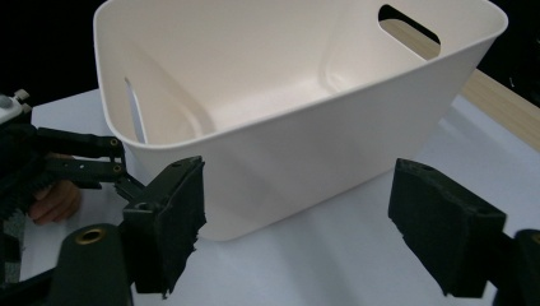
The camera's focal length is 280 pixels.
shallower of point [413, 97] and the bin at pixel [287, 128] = the bin at pixel [287, 128]
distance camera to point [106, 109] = 139 mm
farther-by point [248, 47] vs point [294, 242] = 61 mm
